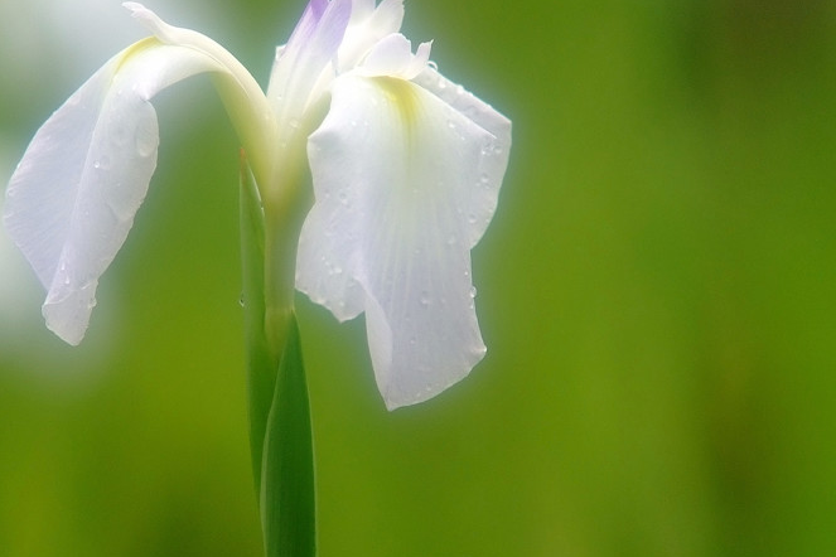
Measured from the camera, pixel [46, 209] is 46 cm away.
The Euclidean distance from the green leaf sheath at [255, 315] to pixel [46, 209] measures 6 cm.
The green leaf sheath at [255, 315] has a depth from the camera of 43 cm.
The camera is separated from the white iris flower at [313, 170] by 41 cm.
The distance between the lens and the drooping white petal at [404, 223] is 42 cm.
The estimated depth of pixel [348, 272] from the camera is 42 cm.
